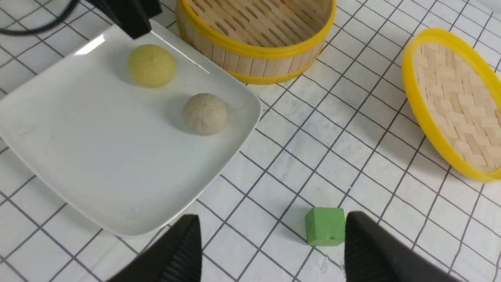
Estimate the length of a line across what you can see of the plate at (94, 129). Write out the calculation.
Real size ≈ 24.3 cm
Opposite edges: (59, 194), (190, 46)
Size in the image = √((190 − 59)² + (194 − 46)²) = 198 px
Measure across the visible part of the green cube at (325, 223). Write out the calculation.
Real size ≈ 4.1 cm
Opposite edges: (325, 207), (325, 245)
Size in the image = 245 − 207 = 38 px
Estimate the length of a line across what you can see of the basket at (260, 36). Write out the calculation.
Real size ≈ 18.5 cm
Opposite edges: (186, 42), (324, 42)
Size in the image = 324 − 186 = 138 px
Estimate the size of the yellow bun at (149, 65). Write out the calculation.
Real size ≈ 5.6 cm
Opposite edges: (128, 65), (175, 65)
Size in the image = 175 − 128 = 47 px
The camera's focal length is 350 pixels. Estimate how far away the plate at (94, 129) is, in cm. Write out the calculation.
Distance = focal length × real size ÷ size in the image = 350 × 24.3 ÷ 198 = 43.0 cm
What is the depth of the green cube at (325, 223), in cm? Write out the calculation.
Distance = focal length × real size ÷ size in the image = 350 × 4.1 ÷ 38 = 37.8 cm
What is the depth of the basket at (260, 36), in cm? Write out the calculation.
Distance = focal length × real size ÷ size in the image = 350 × 18.5 ÷ 138 = 46.9 cm
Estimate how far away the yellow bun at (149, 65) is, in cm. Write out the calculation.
Distance = focal length × real size ÷ size in the image = 350 × 5.6 ÷ 47 = 41.7 cm
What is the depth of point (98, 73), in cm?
45.2
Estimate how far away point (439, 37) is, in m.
0.514
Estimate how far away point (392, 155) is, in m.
0.474
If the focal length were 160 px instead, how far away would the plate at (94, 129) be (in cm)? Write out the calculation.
Distance = focal length × real size ÷ size in the image = 160 × 24.3 ÷ 198 = 19.6 cm
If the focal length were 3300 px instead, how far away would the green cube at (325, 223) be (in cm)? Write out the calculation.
Distance = focal length × real size ÷ size in the image = 3300 × 4.1 ÷ 38 = 356.1 cm
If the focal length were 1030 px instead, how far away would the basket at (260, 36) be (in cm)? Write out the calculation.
Distance = focal length × real size ÷ size in the image = 1030 × 18.5 ÷ 138 = 138.1 cm
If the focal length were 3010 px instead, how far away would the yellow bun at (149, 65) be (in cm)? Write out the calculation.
Distance = focal length × real size ÷ size in the image = 3010 × 5.6 ÷ 47 = 358.6 cm
